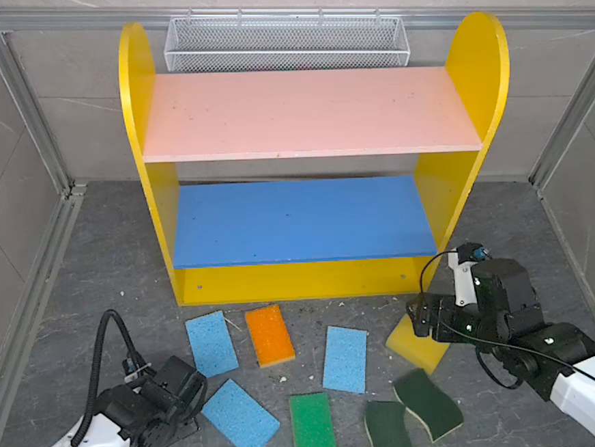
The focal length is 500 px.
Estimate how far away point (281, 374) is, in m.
0.916
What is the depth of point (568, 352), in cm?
55.2
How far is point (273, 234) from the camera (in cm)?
93.7
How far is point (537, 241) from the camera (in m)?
1.123
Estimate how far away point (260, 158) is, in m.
0.698
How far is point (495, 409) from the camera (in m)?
0.880
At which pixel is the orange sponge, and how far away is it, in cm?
(273, 342), 94.4 cm
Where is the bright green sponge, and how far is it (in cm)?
(315, 439), 82.7 cm
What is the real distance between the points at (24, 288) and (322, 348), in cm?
66.9
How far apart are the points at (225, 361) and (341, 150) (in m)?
0.457
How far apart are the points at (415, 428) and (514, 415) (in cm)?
17.8
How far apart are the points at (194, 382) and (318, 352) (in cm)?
32.5
